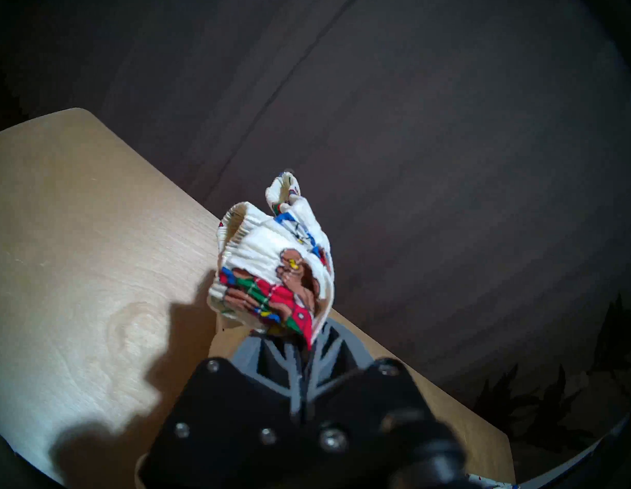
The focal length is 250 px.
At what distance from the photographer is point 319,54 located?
0.642 meters

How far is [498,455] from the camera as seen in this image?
46.9 centimetres

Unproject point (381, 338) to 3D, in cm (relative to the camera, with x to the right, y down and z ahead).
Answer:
(31.0, 43.5, 114.9)

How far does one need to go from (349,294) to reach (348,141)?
0.605 m

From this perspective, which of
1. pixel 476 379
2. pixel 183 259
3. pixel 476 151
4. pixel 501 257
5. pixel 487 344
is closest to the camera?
pixel 183 259

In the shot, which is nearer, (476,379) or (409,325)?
(409,325)

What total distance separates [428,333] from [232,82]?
1.229 metres

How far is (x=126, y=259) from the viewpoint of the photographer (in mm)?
214

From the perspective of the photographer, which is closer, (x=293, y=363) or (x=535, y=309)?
(x=293, y=363)

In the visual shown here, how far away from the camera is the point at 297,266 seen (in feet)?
0.348

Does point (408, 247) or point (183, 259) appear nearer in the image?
point (183, 259)

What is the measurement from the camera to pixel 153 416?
0.155 metres

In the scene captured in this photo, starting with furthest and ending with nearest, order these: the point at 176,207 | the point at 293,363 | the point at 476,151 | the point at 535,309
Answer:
the point at 535,309, the point at 476,151, the point at 176,207, the point at 293,363

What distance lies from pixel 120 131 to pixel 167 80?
30.3cm

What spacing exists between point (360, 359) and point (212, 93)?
2.917 ft

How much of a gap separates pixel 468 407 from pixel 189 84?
79.28 inches

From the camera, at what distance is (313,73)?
669 millimetres

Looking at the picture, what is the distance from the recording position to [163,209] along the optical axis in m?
0.282

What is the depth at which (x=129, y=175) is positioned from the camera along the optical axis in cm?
27.3

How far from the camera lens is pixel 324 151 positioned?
2.543ft

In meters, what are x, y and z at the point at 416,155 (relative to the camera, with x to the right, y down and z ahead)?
(0.304, -0.267, 0.738)

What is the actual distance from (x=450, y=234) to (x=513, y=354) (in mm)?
813

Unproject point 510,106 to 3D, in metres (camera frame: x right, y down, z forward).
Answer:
(0.560, -0.395, 0.618)
